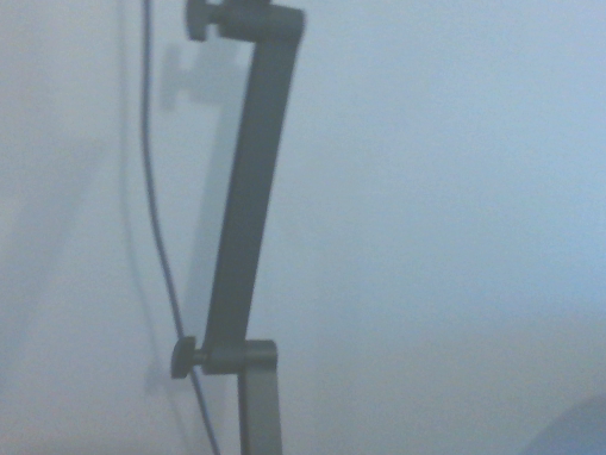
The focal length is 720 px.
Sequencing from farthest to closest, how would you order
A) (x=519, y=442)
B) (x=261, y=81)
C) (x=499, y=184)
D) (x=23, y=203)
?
(x=519, y=442), (x=499, y=184), (x=23, y=203), (x=261, y=81)

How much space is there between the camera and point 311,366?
756mm

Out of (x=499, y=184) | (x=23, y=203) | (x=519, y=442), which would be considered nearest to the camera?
(x=23, y=203)

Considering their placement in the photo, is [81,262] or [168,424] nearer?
[81,262]

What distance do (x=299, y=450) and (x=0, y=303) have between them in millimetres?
367

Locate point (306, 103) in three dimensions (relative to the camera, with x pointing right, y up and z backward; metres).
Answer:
(0.003, 0.108, -0.631)

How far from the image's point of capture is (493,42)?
25.96 inches

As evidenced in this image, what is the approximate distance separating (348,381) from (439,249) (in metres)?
0.175

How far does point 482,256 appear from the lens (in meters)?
0.758

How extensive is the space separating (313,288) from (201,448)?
215mm

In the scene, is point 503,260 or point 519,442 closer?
point 503,260

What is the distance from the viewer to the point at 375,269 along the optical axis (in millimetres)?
729

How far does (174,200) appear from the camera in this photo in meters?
0.630

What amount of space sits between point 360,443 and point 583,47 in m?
0.476

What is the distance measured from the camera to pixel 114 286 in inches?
25.43

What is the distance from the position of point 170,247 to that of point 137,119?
12.1 cm

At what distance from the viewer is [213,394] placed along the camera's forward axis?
2.399 feet

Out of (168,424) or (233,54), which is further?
(168,424)

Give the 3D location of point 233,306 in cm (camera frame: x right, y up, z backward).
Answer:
(-5.0, -5.8, -51.9)

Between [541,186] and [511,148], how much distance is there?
59 millimetres

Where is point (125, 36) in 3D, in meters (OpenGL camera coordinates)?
(-0.137, 0.148, -0.560)

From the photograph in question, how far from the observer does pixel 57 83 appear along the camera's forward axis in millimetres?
558

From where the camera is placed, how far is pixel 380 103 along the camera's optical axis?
0.654m
